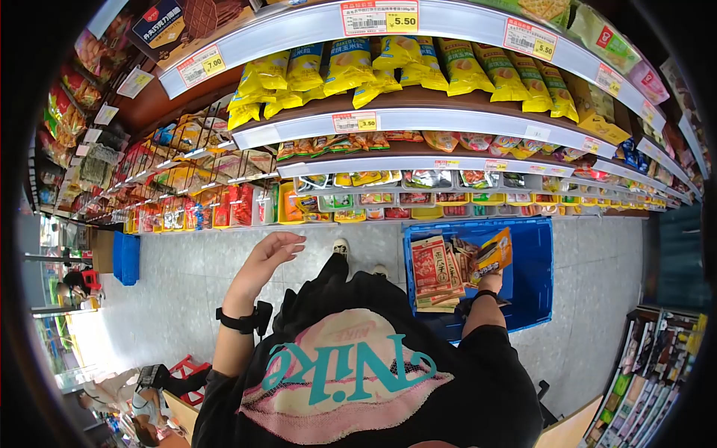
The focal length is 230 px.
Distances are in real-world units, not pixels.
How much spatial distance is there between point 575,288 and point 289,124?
6.902 feet

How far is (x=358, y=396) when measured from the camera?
20.9 cm

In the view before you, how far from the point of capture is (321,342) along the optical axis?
285 mm

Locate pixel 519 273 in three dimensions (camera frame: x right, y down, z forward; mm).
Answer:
(681, 192, 863)

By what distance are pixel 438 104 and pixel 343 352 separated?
1.308ft

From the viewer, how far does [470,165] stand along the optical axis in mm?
526

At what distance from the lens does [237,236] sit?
1497 millimetres

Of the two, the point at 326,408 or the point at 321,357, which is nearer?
the point at 326,408

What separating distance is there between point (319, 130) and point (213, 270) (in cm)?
170.6

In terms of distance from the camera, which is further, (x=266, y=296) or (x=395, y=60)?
(x=266, y=296)

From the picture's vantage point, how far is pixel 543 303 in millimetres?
680

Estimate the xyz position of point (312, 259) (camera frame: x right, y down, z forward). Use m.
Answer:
(-0.364, 0.185, 1.455)

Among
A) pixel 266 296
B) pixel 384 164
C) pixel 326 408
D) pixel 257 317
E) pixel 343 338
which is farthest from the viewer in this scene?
pixel 266 296

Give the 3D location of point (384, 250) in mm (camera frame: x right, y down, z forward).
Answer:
(98, 119, 1423)

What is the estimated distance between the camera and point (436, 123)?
13.64 inches

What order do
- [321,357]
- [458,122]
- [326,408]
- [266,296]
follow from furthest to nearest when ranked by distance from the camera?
[266,296], [458,122], [321,357], [326,408]

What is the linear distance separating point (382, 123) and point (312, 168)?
260mm

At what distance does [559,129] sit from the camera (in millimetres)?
309

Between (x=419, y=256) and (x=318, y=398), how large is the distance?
2.207 feet

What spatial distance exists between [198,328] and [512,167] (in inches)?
93.83

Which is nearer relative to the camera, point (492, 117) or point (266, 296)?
point (492, 117)

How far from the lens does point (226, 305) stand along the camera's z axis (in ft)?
1.071

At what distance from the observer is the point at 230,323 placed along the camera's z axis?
0.326 meters
